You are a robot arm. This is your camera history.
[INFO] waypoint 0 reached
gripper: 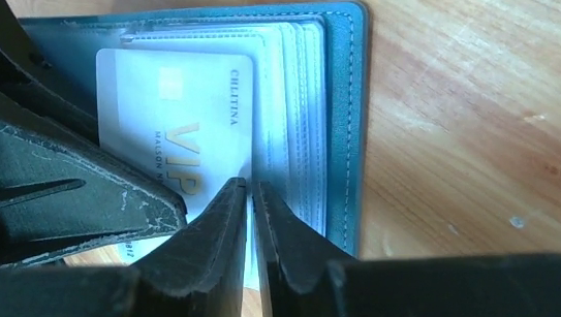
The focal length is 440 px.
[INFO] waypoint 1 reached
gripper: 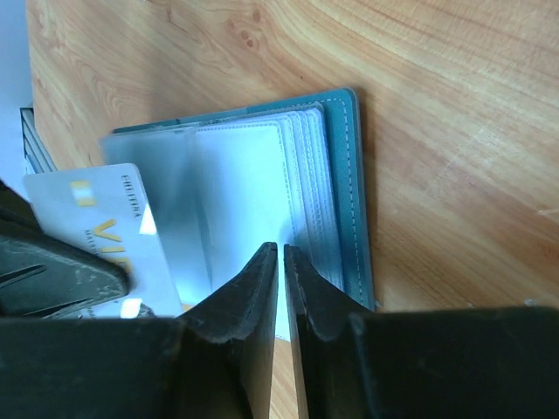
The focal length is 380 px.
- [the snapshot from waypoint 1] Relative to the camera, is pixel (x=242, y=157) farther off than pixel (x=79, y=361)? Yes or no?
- Yes.
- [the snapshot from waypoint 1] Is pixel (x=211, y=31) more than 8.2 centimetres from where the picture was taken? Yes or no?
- Yes.
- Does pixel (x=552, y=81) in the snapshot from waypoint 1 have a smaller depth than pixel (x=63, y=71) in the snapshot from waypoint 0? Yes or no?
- Yes.
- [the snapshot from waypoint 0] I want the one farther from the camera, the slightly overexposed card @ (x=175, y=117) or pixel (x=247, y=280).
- Pixel (x=247, y=280).
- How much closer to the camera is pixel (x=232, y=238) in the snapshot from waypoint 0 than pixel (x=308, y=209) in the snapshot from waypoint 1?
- 4 centimetres.
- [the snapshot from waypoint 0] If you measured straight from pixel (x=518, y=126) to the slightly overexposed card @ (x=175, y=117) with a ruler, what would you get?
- Roughly 10 centimetres.
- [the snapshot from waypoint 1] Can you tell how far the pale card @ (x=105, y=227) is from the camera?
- Roughly 16 centimetres.
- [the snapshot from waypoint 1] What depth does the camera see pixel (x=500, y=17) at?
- Roughly 9 centimetres.
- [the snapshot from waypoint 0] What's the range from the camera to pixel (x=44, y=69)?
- Roughly 16 centimetres.
